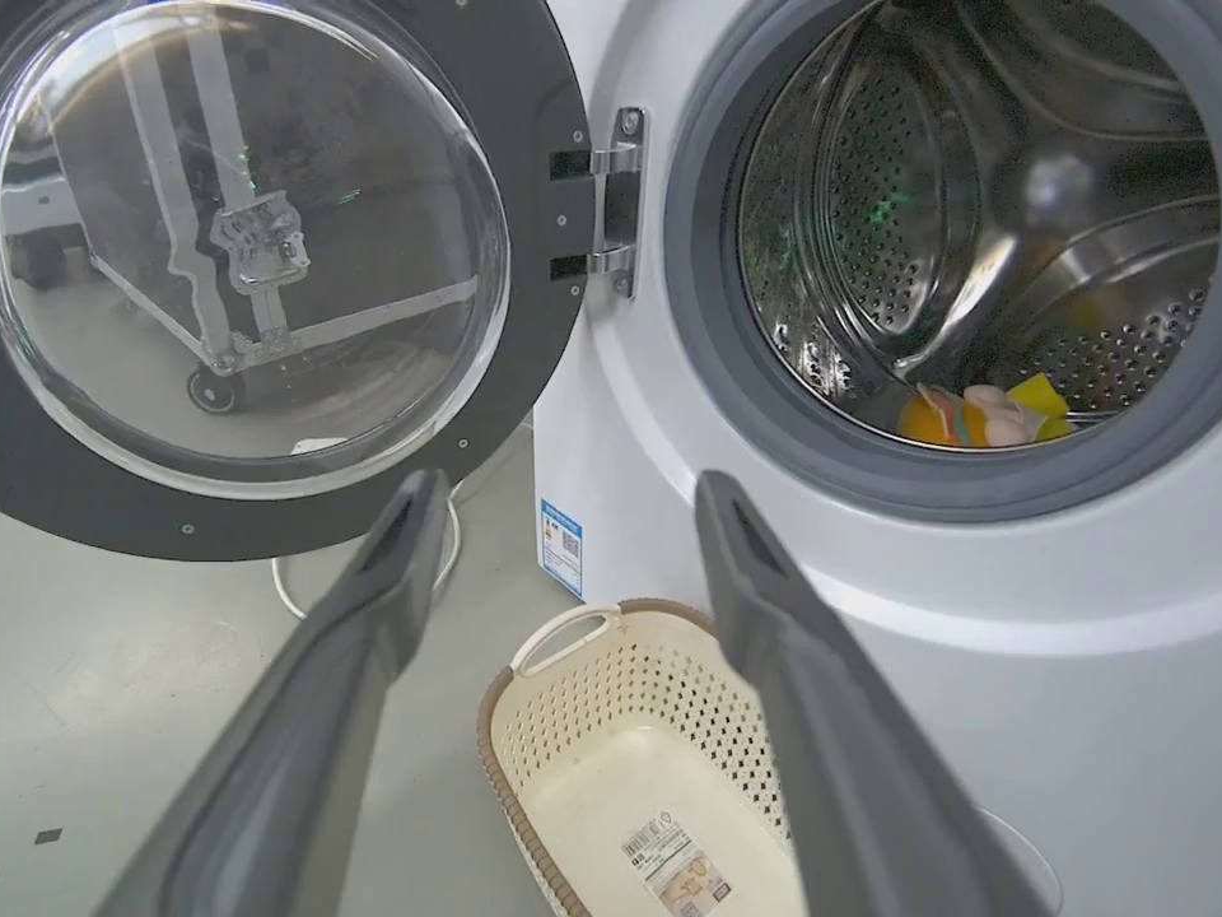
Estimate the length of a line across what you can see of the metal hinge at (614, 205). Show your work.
Real size ≈ 12.2 cm
Opposite edges: (609, 275), (621, 109)
Apparent size = √((621 - 609)² + (275 - 109)²) = 166 px
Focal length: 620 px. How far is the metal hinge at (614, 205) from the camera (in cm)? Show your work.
Depth = focal length · real size / apparent size = 620 · 12.2 / 166 = 45.6 cm
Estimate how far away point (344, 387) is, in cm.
38.9
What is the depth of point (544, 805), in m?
0.570
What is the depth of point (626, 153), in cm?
46.3
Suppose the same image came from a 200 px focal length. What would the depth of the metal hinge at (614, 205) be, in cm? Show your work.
Depth = focal length · real size / apparent size = 200 · 12.2 / 166 = 14.7 cm
